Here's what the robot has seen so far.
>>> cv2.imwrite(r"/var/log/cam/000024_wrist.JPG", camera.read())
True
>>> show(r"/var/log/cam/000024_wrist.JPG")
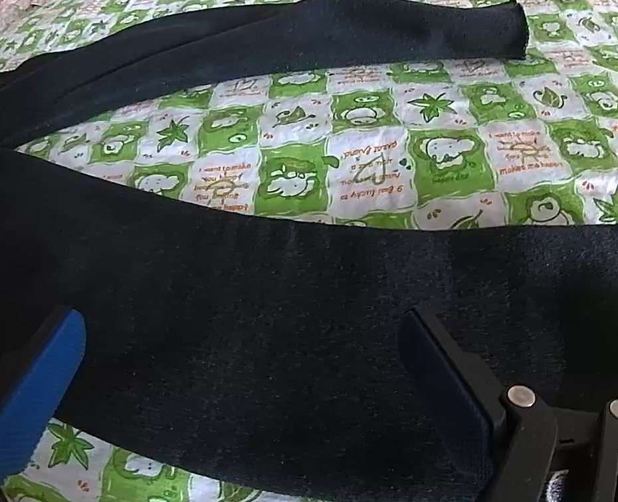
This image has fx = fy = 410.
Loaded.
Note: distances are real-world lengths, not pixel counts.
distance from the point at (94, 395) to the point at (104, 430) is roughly 1.7 cm
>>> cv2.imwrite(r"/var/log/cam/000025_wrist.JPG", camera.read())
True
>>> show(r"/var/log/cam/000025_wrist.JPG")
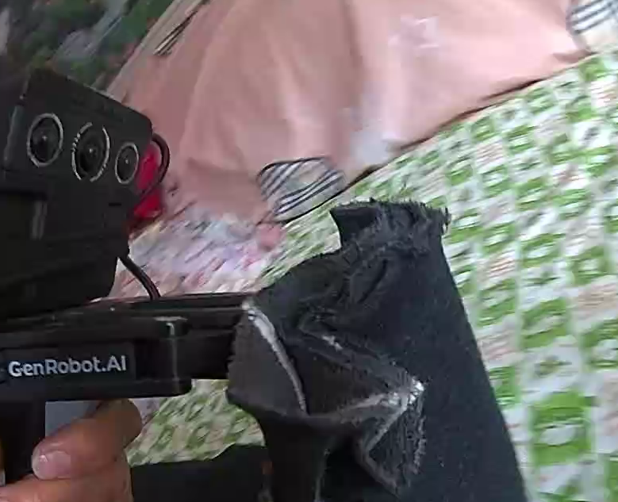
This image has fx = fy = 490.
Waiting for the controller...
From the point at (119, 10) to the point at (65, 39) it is 20.6 cm.
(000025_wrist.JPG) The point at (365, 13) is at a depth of 59.2 cm.
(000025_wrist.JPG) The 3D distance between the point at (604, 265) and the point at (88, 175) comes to 32.7 cm.
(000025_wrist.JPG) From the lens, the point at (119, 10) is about 97.8 cm away.
